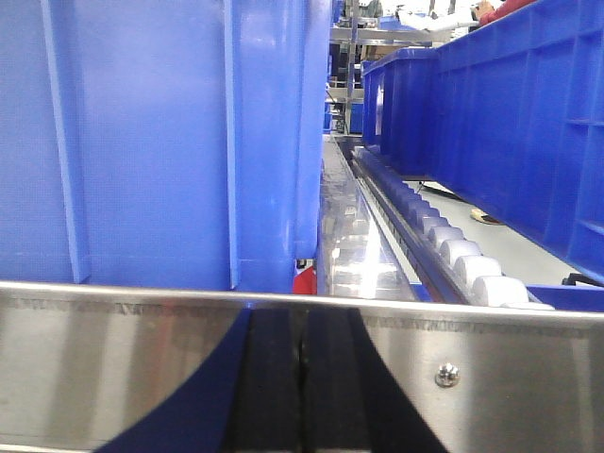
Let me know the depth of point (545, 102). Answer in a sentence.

Along the camera's viewing axis, point (545, 102) is 0.296m out.

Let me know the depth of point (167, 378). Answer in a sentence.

Along the camera's viewing axis, point (167, 378) is 0.154m out.

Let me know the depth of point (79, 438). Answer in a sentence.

Along the camera's viewing axis, point (79, 438) is 0.193m out.

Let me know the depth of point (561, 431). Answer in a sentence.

Along the camera's viewing axis, point (561, 431) is 0.187m out.

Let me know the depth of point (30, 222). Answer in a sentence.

Along the camera's viewing axis, point (30, 222) is 0.220m out.

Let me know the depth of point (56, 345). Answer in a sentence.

Along the camera's viewing axis, point (56, 345) is 0.166m out.

